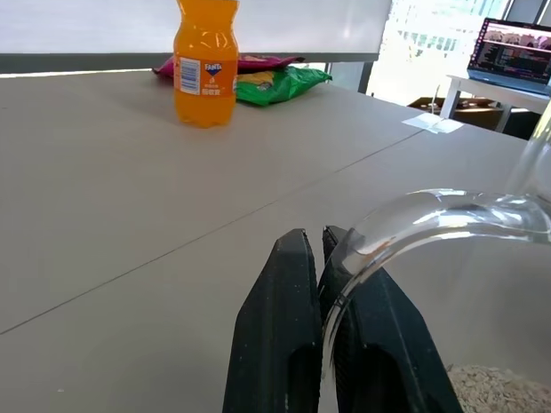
Tell me the distance between the spot at pixel (390, 281) and the spot at pixel (138, 280). In meters, please. Tell me briefly.
=> About 0.133 m, straight-line.
Distance from camera to the spot at pixel (482, 66): does it exceed 0.64 m?
=> Yes.
What's the camera depth reading for the spot at pixel (138, 280) (meters)? Answer in a sentence.
=> The spot at pixel (138, 280) sits about 0.168 m away.
Need depth of the spot at pixel (68, 318) from the camera. In meters, please. Tell me briefly.
=> 0.144 m.
Pick the nearer of the spot at pixel (504, 378) and the spot at pixel (355, 172). Tell me briefly.
=> Going with the spot at pixel (504, 378).
how far away is the spot at pixel (390, 281) from the camera in this shot
In meters, please. Tell me briefly.
=> Approximately 0.072 m.
Depth of the spot at pixel (504, 376) from the viewer (meters)? Answer in a sentence.
=> The camera is 0.152 m from the spot at pixel (504, 376).
